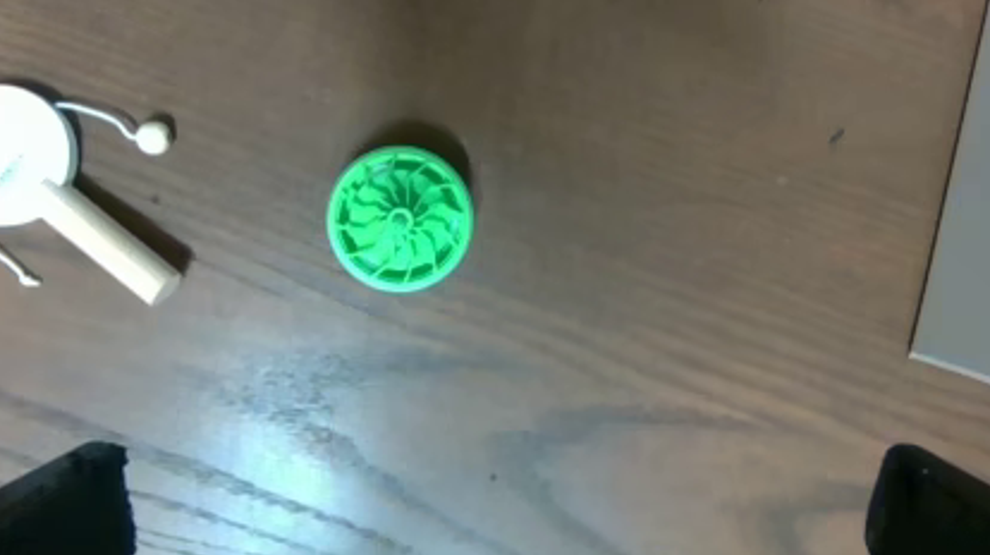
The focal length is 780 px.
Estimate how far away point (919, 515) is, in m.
0.08
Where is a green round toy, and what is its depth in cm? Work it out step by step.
Location: (400, 202)
Edge pixels: (328, 218), (472, 218)
Apparent size = 472 - 328 = 144 px
Physical size: about 5.1 cm
Distance = focal length * physical size / apparent size = 780 * 5.1 / 144 = 27.6 cm
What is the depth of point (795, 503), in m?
0.32
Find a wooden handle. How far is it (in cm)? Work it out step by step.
Location: (70, 211)
Edge pixels: (41, 189), (168, 292)
Apparent size = sqrt((168 - 41)^2 + (292 - 189)^2) = 164 px
Physical size: about 5.8 cm
Distance = focal length * physical size / apparent size = 780 * 5.8 / 164 = 27.6 cm
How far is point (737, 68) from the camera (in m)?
0.31
